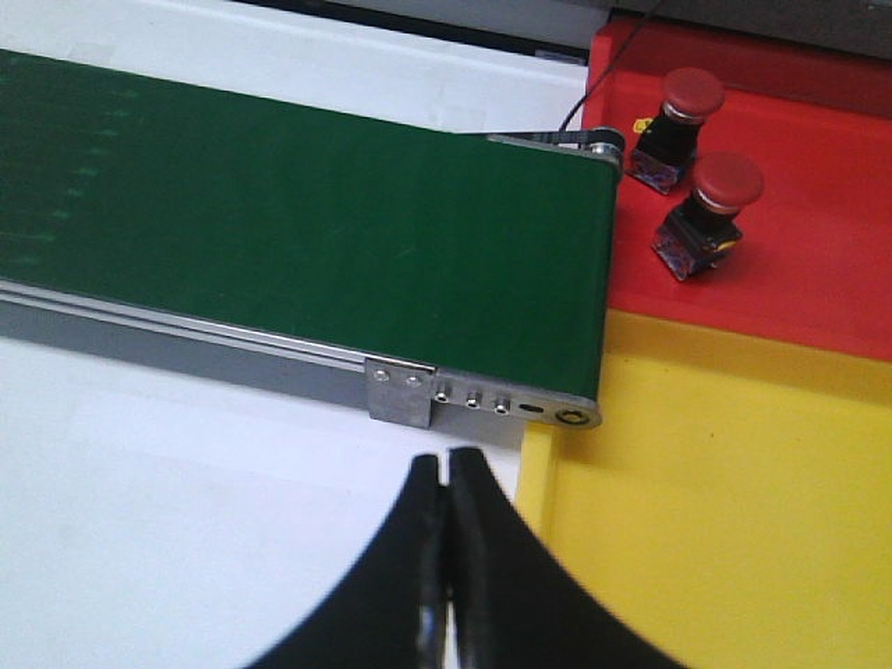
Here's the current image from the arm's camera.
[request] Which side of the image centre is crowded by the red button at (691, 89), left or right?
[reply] right
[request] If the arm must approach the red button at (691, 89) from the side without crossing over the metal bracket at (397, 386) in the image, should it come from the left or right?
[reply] right
